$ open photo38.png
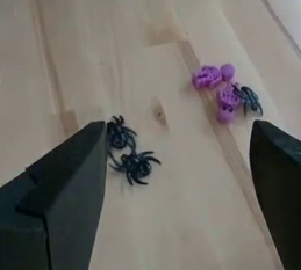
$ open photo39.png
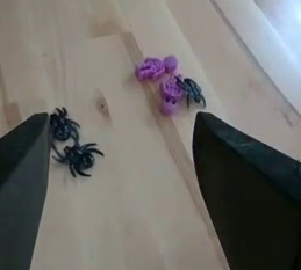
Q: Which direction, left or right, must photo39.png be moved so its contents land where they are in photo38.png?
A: right
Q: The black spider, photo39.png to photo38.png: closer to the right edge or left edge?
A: right edge
